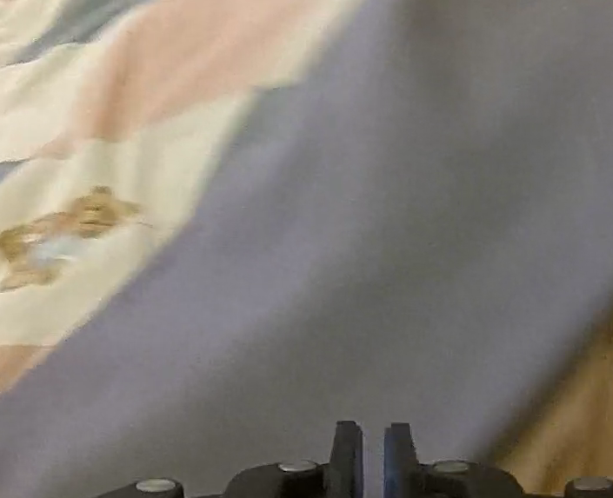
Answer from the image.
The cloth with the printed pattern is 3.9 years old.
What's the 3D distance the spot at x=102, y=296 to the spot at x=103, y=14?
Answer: roughly 26.0 cm
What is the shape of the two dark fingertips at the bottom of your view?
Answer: Narrow and upright, roughly rectangular
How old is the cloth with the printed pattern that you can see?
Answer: The cloth with the printed pattern is 3.9 years old.
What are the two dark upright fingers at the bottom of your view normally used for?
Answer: They are used for gripping and holding objects.
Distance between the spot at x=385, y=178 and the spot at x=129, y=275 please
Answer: Somewhere around 10.9 cm.
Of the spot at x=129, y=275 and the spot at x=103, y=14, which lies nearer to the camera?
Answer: The spot at x=129, y=275 is in front.
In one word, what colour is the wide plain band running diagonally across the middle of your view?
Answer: Grey
